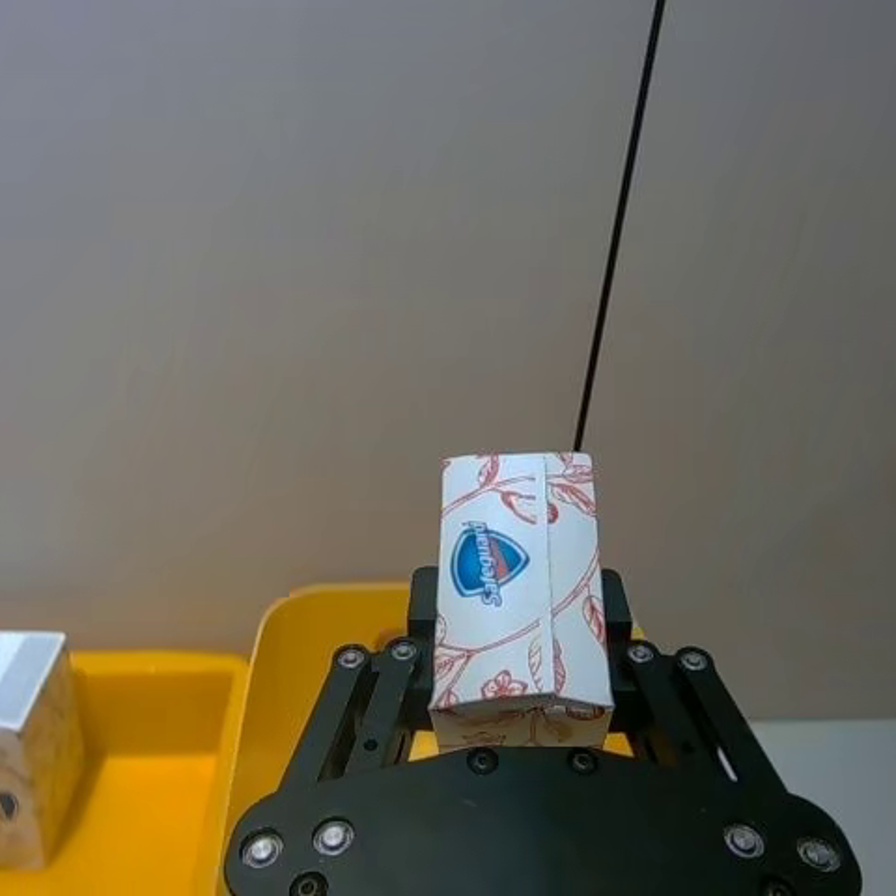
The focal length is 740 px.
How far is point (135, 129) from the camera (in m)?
0.287
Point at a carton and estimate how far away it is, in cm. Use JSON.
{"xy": [519, 661], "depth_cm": 14.2}
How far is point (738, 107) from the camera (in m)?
0.305
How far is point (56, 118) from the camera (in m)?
0.282
